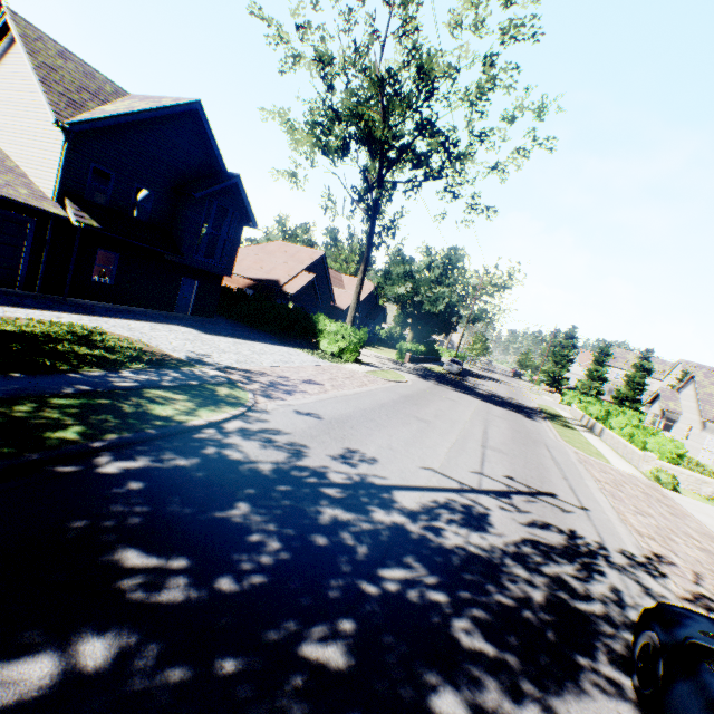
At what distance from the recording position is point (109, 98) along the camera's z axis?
18281mm

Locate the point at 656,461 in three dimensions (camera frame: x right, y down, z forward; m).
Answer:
(13.94, 4.85, 16.61)

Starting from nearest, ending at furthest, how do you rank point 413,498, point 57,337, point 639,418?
1. point 413,498
2. point 57,337
3. point 639,418

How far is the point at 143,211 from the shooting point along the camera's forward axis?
2720 cm

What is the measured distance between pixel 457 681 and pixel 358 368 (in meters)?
18.2

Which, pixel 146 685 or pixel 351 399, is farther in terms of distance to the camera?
pixel 351 399

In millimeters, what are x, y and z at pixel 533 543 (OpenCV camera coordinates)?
(3353, 3543, 6770)

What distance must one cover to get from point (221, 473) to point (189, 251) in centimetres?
1761

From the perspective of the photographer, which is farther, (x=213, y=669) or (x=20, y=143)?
(x=20, y=143)

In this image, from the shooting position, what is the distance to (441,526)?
6.40 metres

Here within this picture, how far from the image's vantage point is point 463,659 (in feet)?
12.5

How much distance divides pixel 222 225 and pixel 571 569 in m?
25.5

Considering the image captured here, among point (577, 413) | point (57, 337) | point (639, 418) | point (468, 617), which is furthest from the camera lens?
point (639, 418)

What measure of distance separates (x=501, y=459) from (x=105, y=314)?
1689 cm

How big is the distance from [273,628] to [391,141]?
2297 centimetres

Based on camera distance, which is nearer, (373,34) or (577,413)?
(373,34)

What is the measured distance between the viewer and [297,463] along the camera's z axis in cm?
711

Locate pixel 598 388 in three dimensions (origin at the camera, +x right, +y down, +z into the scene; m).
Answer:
(39.83, 5.24, 58.88)

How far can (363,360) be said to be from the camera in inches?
1056

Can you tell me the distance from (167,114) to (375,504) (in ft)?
68.9

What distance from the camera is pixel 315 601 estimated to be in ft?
13.0

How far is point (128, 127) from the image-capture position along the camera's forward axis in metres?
16.5

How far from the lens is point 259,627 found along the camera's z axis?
346 centimetres
